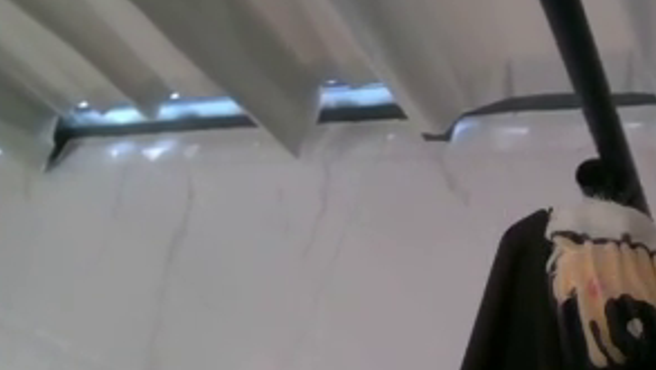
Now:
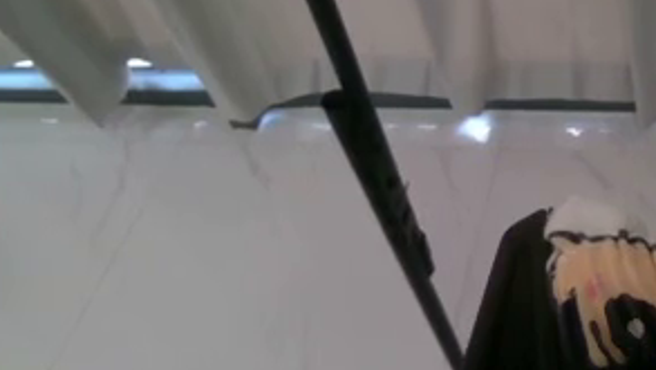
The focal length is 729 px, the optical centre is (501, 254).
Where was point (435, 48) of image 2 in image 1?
[640, 40]
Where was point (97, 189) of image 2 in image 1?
[303, 212]
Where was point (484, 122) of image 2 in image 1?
out of view
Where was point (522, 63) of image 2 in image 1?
out of view
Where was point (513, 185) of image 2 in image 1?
out of view
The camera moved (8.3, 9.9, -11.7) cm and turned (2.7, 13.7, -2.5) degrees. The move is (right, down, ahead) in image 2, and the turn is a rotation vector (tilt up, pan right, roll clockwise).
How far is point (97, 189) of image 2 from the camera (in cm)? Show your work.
In image 1: (303, 212)
Lens distortion: small
Without the rotation = (303, 212) rotated by (-2.7, -13.7, 2.5) degrees = (101, 231)
Parallax in y = 231 − 189 = 42 px
Pixels from centre = 231 − 254 = -23 px
Depth = (focal length × move down − pixels from centre × move ahead) / parallax = (729 × 9.9 − (-23) × (-11.7)) / 42 = (7217.1 − 269.1) / 42 = 6948 / 42 = 165.4 cm
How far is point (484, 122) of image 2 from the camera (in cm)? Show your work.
In image 1: out of view, so can't triangulate
Depth by eye ≈ 161.2 cm
